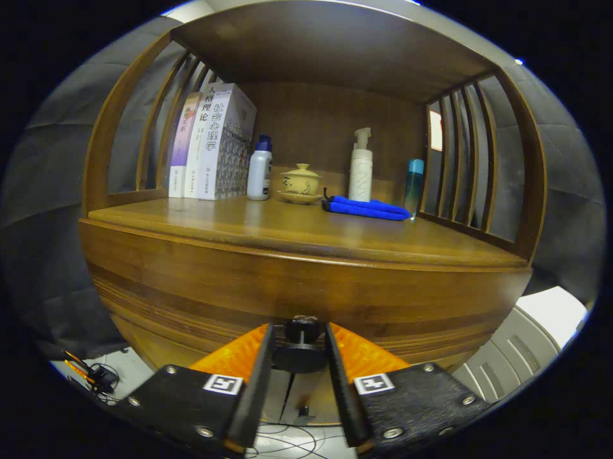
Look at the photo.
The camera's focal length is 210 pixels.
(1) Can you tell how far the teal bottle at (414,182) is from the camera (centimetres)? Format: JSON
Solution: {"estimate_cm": 37.9}
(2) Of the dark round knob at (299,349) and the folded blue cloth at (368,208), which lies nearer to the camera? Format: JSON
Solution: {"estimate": "dark round knob"}
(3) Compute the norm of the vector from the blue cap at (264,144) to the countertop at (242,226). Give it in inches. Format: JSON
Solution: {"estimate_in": 10.0}
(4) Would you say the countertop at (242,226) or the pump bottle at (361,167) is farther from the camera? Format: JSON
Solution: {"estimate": "pump bottle"}
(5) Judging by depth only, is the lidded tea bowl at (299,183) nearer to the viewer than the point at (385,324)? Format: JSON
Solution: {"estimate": false}
